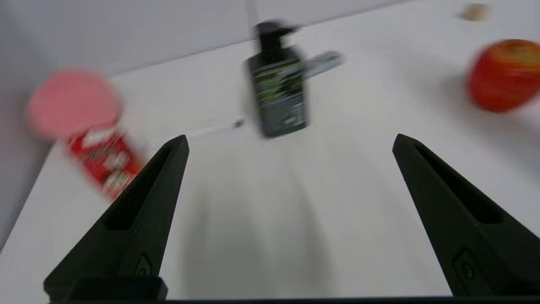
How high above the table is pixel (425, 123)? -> 0 mm
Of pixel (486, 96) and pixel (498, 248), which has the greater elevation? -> pixel (498, 248)
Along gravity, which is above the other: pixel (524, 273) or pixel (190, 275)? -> pixel (524, 273)
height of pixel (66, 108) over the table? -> 57 mm
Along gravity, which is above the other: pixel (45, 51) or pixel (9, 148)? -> pixel (45, 51)
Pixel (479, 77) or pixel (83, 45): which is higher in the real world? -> pixel (83, 45)
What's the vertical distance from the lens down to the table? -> 240 mm
